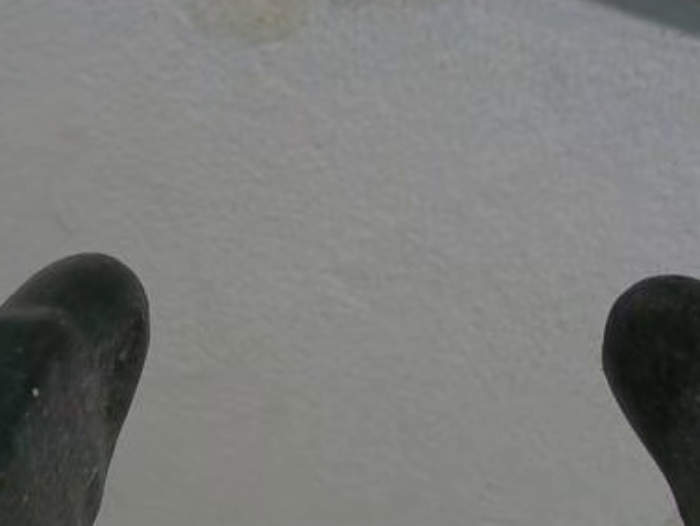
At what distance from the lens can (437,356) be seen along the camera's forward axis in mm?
293

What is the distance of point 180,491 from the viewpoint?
34.5cm

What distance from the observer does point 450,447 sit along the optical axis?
31.3 cm

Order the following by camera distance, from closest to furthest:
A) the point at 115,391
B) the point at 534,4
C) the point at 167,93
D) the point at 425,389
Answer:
the point at 115,391
the point at 534,4
the point at 167,93
the point at 425,389

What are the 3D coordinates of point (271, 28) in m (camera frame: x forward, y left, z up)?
(0.240, 0.026, 0.076)

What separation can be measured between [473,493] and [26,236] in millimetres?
211

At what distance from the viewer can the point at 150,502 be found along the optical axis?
351mm

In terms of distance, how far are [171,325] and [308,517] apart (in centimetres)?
11.2

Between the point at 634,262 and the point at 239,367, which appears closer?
the point at 634,262

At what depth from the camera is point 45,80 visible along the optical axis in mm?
258

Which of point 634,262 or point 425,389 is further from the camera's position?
point 425,389

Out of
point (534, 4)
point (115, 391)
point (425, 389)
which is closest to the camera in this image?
point (115, 391)

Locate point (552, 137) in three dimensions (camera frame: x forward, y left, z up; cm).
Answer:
(24.6, -6.6, 4.1)

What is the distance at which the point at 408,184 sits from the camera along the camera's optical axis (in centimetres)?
26.0

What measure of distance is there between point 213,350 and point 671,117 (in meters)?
0.189

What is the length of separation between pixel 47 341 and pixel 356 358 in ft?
0.751

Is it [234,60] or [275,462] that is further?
[275,462]

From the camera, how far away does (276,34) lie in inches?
9.45

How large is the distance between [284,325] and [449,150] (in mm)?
95

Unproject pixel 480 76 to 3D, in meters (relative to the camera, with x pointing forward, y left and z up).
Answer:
(0.239, -0.042, 0.059)

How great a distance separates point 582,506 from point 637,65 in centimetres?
18.4

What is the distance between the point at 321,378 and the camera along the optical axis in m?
0.304

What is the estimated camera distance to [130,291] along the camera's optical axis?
0.315 ft
